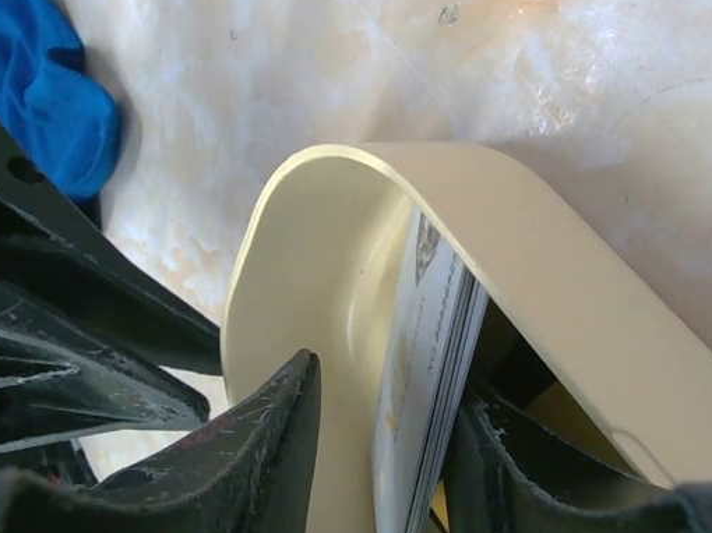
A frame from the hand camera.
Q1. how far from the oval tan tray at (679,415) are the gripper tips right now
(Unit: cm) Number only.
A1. 7.8

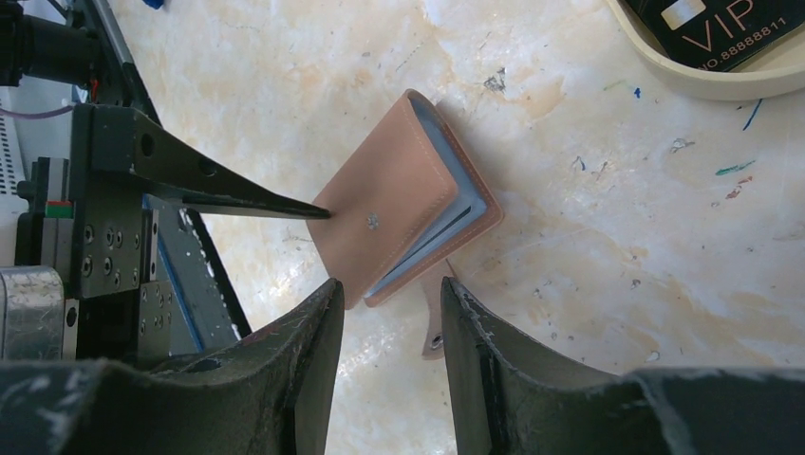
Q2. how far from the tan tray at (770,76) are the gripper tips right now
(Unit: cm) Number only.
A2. 12.5

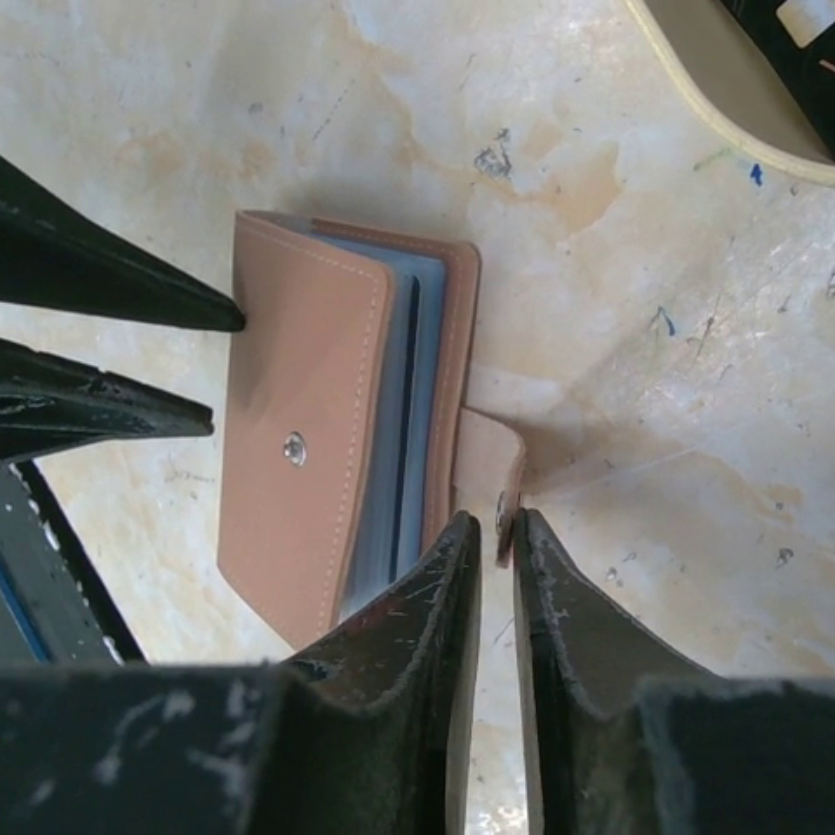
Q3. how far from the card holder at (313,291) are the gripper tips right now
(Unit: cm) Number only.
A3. 7.4

